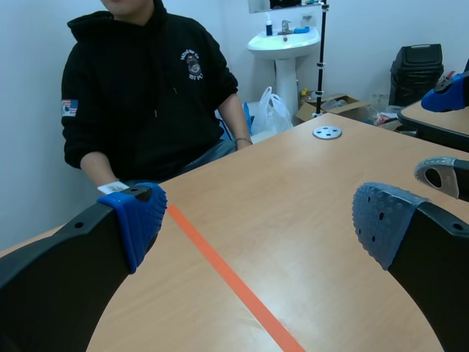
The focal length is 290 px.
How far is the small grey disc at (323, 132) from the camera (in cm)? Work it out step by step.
Real size ~ 7.6 cm
Endpoints: (313, 132), (341, 132)
Apparent size = 341 - 313 = 28 px
Distance = focal length * real size / apparent size = 290 * 7.6 / 28 = 78.7 cm
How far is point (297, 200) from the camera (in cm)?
56.1
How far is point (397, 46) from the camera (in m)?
2.17
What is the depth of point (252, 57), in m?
2.42
